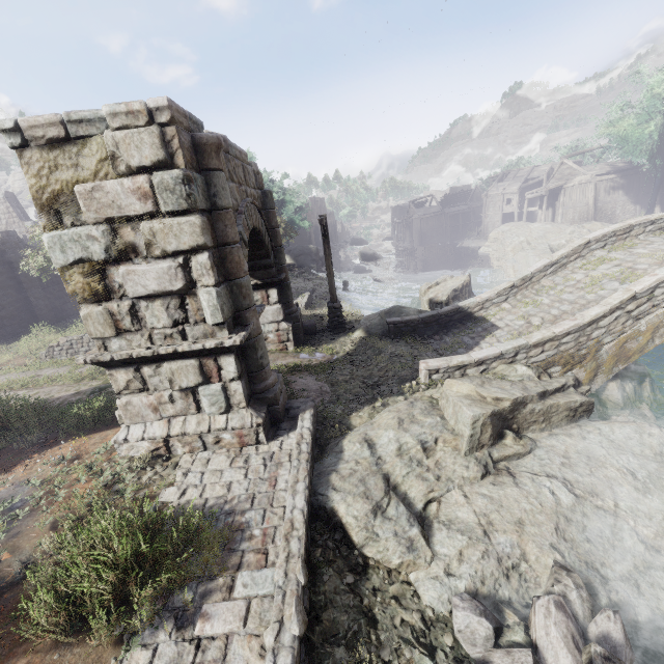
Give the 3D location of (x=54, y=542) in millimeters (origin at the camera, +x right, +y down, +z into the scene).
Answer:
(-4033, 3053, 4824)

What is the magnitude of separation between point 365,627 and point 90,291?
6492 mm

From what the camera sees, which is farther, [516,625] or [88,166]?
[88,166]

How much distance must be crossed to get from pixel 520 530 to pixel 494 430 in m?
2.04

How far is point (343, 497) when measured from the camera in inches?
216

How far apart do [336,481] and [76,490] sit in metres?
4.61

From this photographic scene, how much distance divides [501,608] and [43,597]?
560cm

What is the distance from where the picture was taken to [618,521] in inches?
223

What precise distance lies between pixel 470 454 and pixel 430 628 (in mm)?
3152

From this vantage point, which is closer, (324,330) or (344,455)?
(344,455)

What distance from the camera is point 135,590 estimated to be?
157 inches

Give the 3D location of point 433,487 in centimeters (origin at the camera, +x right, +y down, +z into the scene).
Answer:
(182, 280, 598)

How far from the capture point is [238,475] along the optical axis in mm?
6000

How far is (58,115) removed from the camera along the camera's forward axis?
4.81 m

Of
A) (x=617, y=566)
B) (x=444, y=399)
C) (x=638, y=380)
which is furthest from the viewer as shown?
(x=638, y=380)

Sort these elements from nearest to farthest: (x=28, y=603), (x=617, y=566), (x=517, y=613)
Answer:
(x=28, y=603), (x=517, y=613), (x=617, y=566)

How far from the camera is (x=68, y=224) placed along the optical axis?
5.41m

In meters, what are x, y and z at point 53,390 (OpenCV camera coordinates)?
(-8.67, 1.82, 10.34)

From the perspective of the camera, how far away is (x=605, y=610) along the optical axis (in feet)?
13.9

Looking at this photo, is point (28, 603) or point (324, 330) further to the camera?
point (324, 330)

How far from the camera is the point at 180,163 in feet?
16.8

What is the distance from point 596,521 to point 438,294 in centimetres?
1505

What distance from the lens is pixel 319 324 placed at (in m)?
16.2
